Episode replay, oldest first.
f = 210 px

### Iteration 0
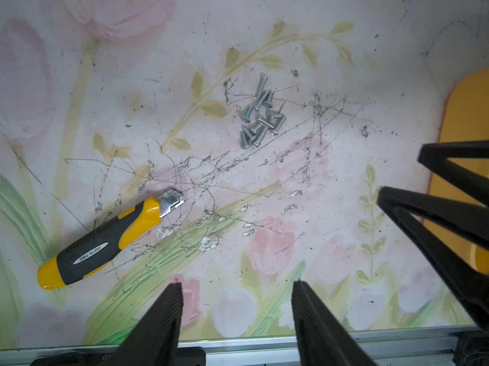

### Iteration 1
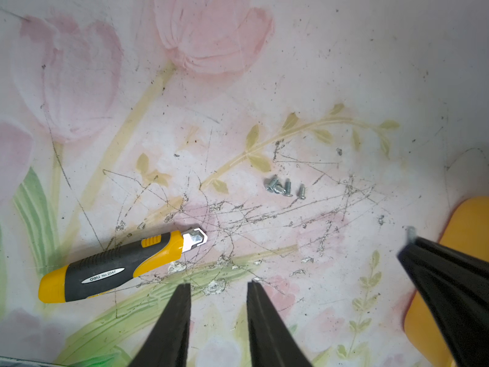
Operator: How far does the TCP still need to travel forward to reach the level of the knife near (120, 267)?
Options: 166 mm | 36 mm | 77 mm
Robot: 77 mm
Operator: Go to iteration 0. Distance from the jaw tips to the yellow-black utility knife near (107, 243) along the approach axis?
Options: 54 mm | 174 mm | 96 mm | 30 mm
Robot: 96 mm
